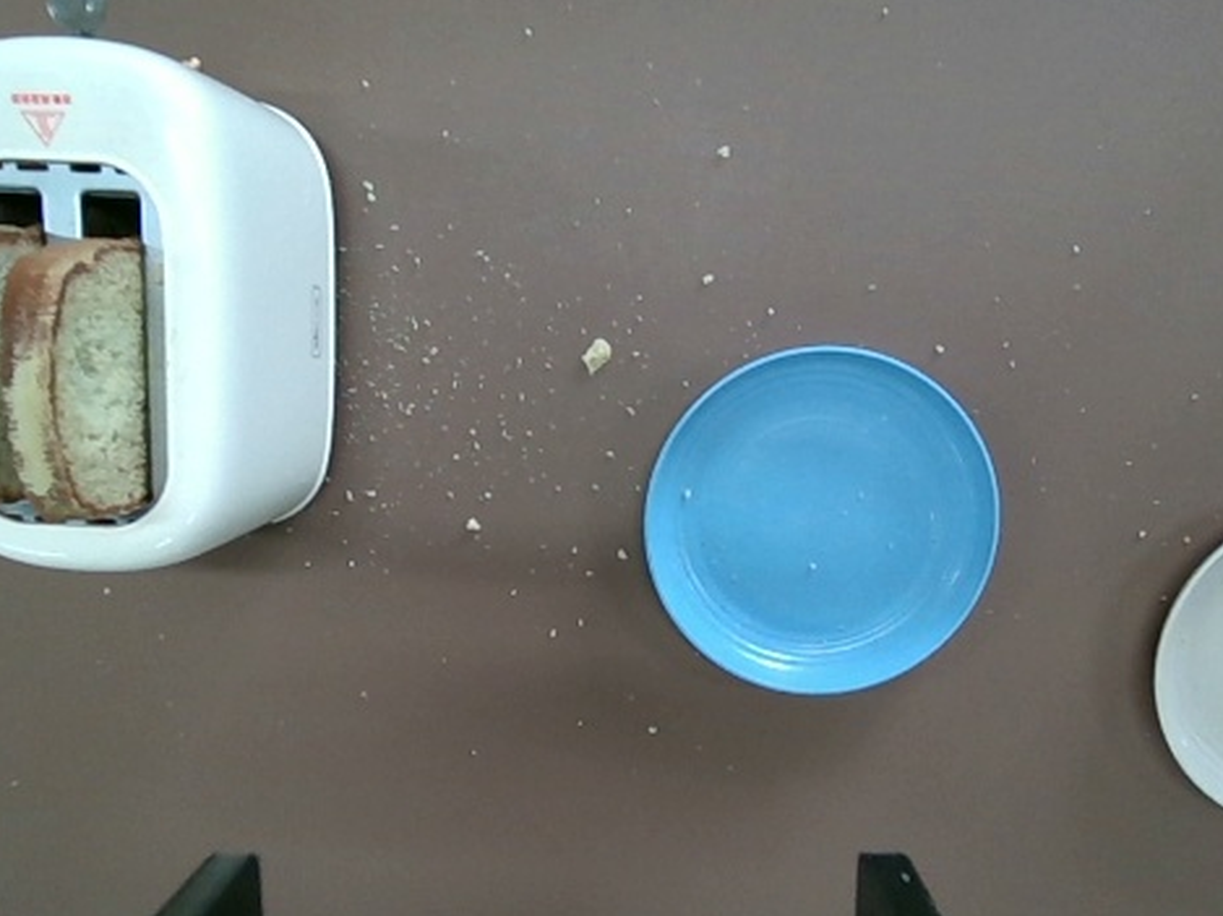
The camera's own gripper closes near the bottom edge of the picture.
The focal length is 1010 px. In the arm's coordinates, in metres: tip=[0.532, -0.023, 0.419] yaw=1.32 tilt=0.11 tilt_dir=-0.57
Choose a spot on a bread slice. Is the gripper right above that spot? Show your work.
Bread slice: pixel (76, 358)
Going straight down, the gripper lands at: (634, 460)
Offset right in the picture ≈ -0.201 m
Offset up in the picture ≈ 0.075 m
Picture right, in the arm's axes = (cos(yaw), sin(yaw)) = (cos(1.32), sin(1.32)) = (0.248, 0.969)
Picture up, in the arm's axes = (-sin(yaw), cos(yaw)) = (-0.969, 0.248)
Move = offset right * picture right + offset up * picture up = -0.201 * (0.248, 0.969) + 0.075 * (-0.969, 0.248) = (-0.123, -0.176) m
Goal = tip + move = (0.532, -0.023) + (-0.123, -0.176) = (0.409, -0.199) m
Length of the move = sqrt((-0.123)^2 + (-0.176)^2) = 0.215 m
Lined up (within 0.02 m)? 0.215 >= 0.02, so no
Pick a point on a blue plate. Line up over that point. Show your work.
Blue plate: pixel (822, 502)
Going straight down, the gripper lands at: (634, 460)
Offset right in the picture ≈ 0.109 m
Offset up in the picture ≈ -0.025 m
Picture right, in the arm's axes = (cos(yaw), sin(yaw)) = (cos(1.32), sin(1.32)) = (0.248, 0.969)
Picture up, in the arm's axes = (-sin(yaw), cos(yaw)) = (-0.969, 0.248)
Move = offset right * picture right + offset up * picture up = 0.109 * (0.248, 0.969) + (-0.025) * (-0.969, 0.248) = (0.051, 0.099) m
Goal = tip + move = (0.532, -0.023) + (0.051, 0.099) = (0.583, 0.076) m
Length of the move = sqrt(0.051^2 + 0.099^2) = 0.111 m
Already lined up (within 0.02 m)? 0.111 >= 0.02, so no
